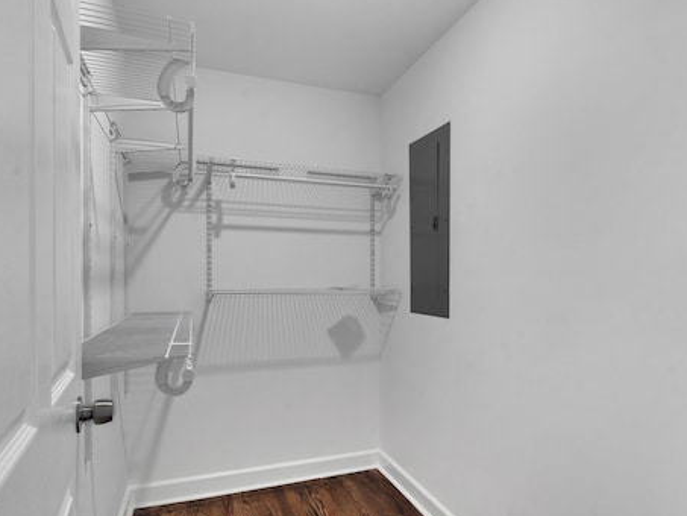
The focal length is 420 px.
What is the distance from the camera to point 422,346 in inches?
83.7

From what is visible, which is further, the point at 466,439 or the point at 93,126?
the point at 466,439

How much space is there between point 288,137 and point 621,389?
203cm

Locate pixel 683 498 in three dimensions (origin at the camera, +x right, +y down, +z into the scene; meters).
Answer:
(0.82, 0.58, 0.97)

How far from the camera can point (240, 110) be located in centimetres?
240

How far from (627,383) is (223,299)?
1.88m

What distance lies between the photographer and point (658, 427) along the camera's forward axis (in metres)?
1.03

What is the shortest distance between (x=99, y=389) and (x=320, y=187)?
5.03ft

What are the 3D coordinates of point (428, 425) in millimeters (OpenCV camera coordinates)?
(425, 838, 2051)

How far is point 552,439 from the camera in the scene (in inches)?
52.8

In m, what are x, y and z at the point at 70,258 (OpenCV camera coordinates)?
(-0.51, 0.00, 0.80)

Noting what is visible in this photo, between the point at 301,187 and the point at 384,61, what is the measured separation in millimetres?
807

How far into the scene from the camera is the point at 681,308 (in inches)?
39.4

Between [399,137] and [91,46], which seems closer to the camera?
[91,46]

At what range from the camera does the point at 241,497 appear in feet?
7.19

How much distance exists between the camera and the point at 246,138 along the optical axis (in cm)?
240

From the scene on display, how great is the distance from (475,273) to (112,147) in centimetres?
158

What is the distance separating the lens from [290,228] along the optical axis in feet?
8.05

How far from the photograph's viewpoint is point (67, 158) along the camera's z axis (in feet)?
2.59

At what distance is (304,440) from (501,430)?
1.24 meters

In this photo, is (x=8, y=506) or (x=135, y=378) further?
(x=135, y=378)

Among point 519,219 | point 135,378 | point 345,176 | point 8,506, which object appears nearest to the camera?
point 8,506

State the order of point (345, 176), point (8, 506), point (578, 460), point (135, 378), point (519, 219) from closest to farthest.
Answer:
1. point (8, 506)
2. point (578, 460)
3. point (519, 219)
4. point (135, 378)
5. point (345, 176)
